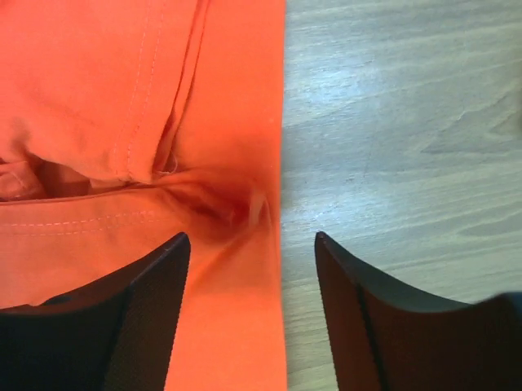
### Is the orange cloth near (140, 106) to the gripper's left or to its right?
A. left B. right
A

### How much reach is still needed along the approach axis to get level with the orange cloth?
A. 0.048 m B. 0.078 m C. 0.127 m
A

